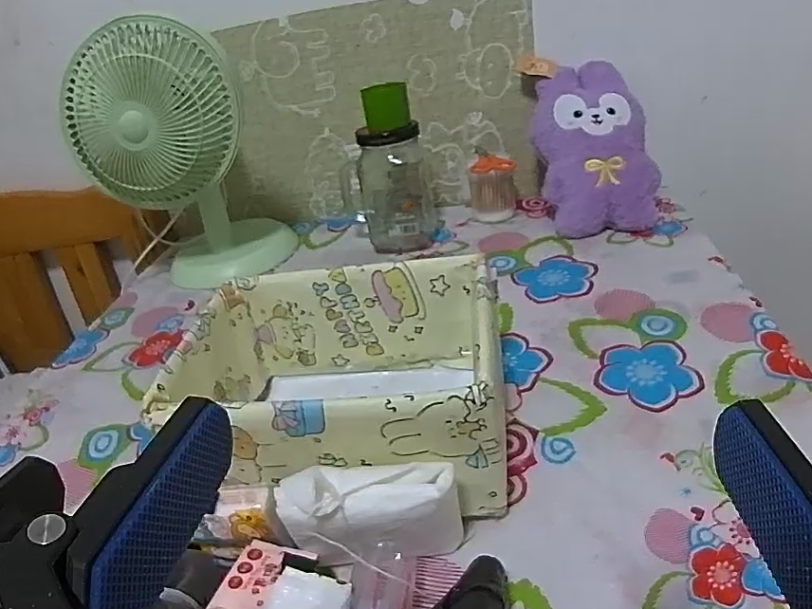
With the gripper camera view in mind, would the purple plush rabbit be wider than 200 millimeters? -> no
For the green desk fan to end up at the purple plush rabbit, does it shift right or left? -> right
